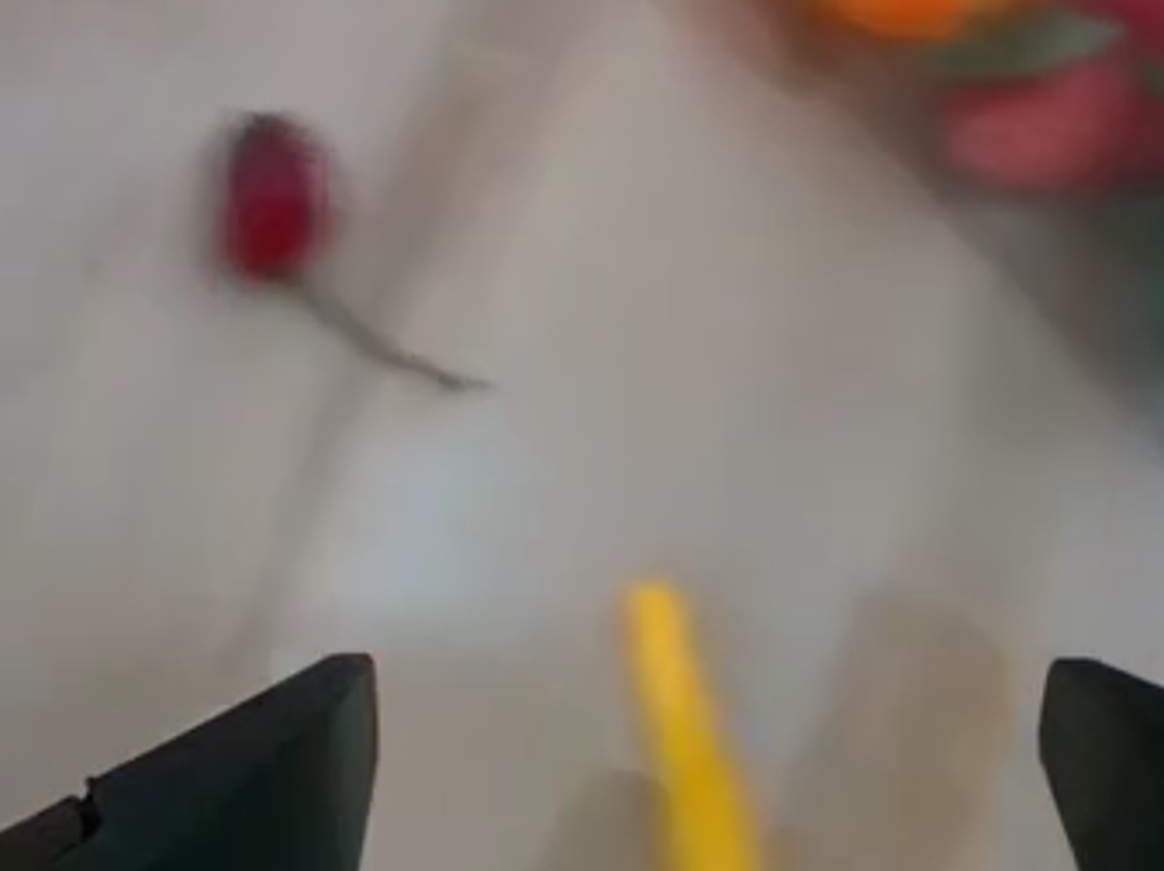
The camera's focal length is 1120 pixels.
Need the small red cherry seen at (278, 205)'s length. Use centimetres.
2.3 centimetres.
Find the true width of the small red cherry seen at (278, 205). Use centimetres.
1.5 centimetres.
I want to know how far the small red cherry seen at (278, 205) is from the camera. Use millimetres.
158 millimetres.
